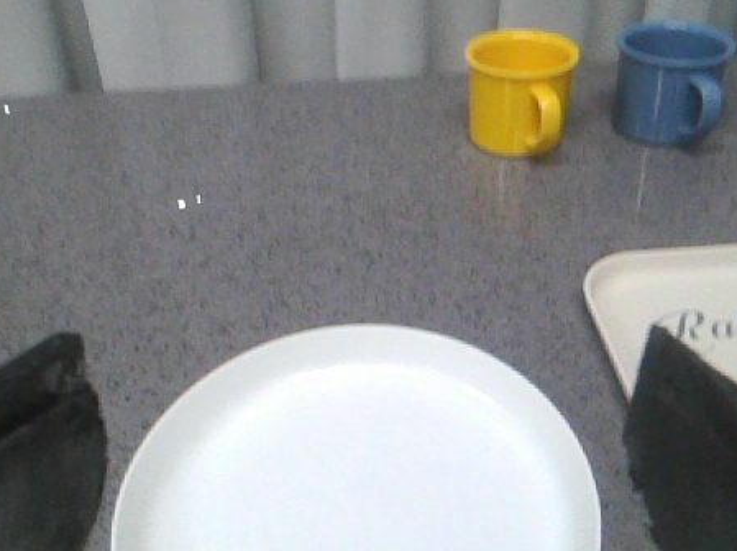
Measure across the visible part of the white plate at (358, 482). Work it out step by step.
Actual span ≈ 18.9 cm
Edge pixels: (123, 483), (593, 483)
Span in pixels = 593 − 123 = 470 px
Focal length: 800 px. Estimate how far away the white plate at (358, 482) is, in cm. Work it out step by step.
Distance from the camera = focal length × actual span / span in pixels = 800 × 18.9 / 470 = 32.2 cm
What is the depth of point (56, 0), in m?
0.66
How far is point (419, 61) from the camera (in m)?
0.69
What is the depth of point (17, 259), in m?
0.48
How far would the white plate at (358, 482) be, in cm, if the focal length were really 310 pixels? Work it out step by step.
Distance from the camera = focal length × actual span / span in pixels = 310 × 18.9 / 470 = 12.5 cm
